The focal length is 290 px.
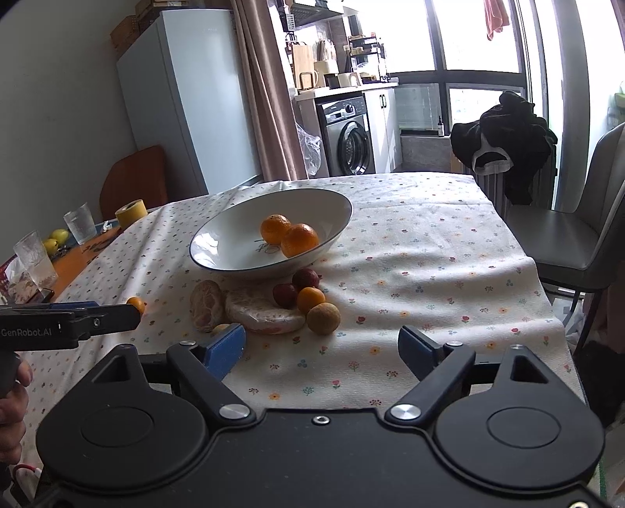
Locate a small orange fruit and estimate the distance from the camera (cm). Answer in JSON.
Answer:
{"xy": [310, 300], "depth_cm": 24.7}

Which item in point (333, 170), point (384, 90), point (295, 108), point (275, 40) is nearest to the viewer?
point (275, 40)

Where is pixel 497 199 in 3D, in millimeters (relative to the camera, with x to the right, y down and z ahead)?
(756, -247, 1067)

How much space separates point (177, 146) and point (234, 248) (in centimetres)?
93.2

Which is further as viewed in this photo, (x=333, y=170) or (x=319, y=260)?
(x=333, y=170)

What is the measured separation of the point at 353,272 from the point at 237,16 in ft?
4.450

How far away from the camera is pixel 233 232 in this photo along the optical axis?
39.8 centimetres

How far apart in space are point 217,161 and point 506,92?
124.7 centimetres

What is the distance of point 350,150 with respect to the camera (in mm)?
1892

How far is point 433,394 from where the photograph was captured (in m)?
0.062

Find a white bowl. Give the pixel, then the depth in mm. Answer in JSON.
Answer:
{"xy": [234, 230], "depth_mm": 402}

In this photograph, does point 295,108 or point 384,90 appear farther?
point 384,90

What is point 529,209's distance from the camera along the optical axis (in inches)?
36.75

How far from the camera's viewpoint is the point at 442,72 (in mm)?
2104

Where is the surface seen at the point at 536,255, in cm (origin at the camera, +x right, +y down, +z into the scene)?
(64.9, -0.5, 70.2)

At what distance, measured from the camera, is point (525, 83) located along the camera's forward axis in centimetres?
169.2

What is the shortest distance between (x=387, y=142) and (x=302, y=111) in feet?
3.625

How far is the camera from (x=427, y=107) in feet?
7.967

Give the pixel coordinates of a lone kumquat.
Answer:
(136, 304)

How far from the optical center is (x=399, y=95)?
2.494m
